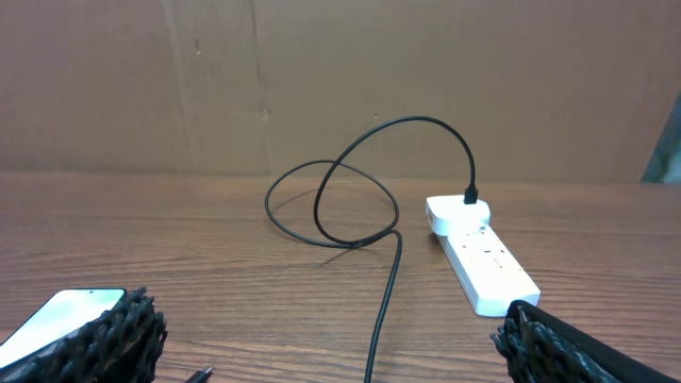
### Should you shift left or right to be lined up with the white adapter seen at 497,283? Answer in JSON.
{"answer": "right"}

### Estimate how much forward motion is left before the fingertips draw even with the phone. Use inches. Roughly is fine. Answer in JSON.
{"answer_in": 7}

### In which direction and by how much should the end effector translate sideways to align with the phone, in inches? Roughly is fine. Answer in JSON. Positive means left.
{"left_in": 10}

### How far is the white adapter seen at 497,283 beyond where the jaws currently end, along the gripper axis, in inches? Roughly is fine. Answer in JSON.
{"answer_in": 8}

